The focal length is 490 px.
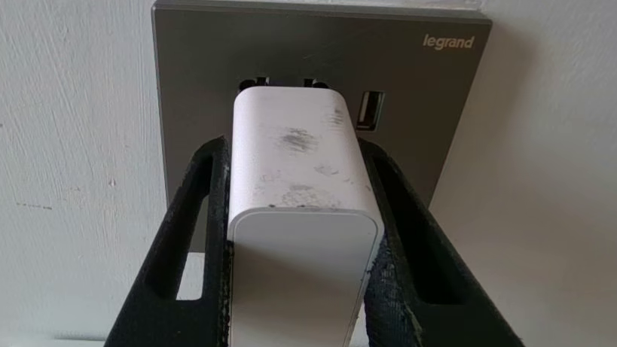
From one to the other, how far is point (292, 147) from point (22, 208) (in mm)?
115

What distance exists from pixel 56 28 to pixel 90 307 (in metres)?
0.122

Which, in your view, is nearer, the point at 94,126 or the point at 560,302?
the point at 94,126

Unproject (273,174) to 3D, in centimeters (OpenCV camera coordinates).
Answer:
(-0.7, 0.0, 9.5)

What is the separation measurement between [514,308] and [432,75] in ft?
0.409

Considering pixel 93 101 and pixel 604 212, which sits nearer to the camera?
pixel 93 101

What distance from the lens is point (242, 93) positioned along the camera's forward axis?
0.393 ft

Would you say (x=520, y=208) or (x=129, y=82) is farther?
(x=520, y=208)

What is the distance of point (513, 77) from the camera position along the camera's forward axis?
14.3 cm

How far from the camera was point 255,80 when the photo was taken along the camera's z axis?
127 millimetres

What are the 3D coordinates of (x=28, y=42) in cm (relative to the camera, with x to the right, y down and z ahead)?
(-7.7, -3.6, 12.5)

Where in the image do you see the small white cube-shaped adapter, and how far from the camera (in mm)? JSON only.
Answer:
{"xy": [298, 228], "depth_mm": 91}

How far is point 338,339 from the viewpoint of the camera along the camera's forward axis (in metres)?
0.114

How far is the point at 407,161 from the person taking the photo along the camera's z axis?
0.484ft

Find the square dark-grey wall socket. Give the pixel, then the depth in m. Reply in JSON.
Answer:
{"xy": [322, 47], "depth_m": 0.124}

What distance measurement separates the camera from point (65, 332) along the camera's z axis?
20.4 cm

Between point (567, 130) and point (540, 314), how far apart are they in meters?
0.093

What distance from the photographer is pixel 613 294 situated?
207 millimetres

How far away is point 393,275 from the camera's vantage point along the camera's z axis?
0.285 ft
